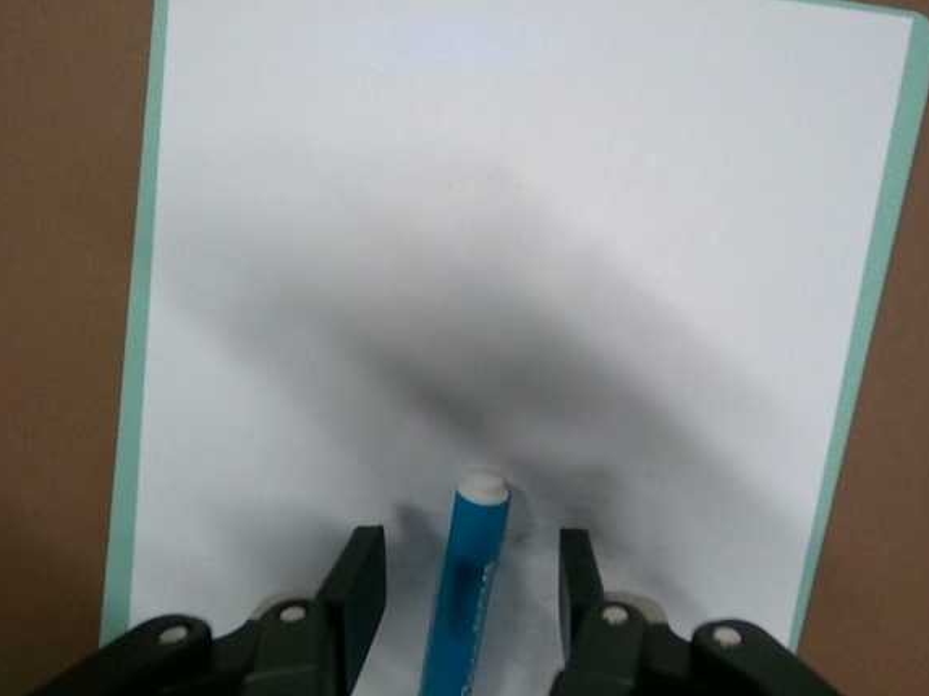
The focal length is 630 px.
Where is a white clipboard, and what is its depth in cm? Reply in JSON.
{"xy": [530, 188], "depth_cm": 18.2}
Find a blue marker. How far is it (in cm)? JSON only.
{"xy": [471, 528], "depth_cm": 18.0}
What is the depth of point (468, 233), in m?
0.184
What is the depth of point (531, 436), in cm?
19.0
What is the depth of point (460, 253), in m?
0.185
